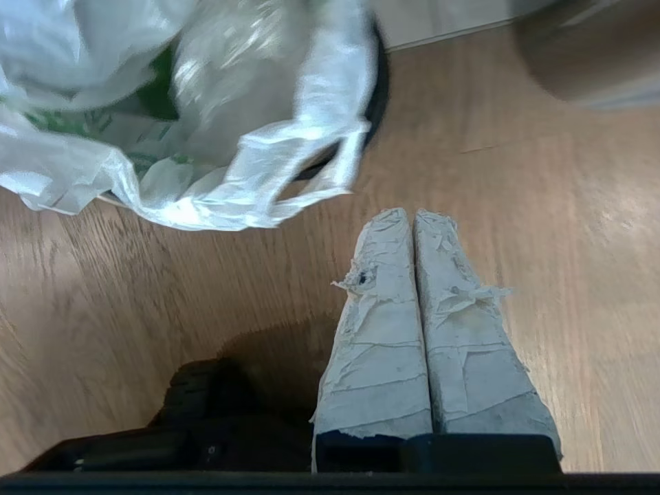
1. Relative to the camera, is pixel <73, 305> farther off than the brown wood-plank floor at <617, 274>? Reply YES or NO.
YES
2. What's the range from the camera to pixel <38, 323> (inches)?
26 in
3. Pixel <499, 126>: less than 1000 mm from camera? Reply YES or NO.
YES
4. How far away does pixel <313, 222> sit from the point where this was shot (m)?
0.56 m
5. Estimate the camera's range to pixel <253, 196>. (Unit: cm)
25 cm
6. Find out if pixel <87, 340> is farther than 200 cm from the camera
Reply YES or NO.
NO
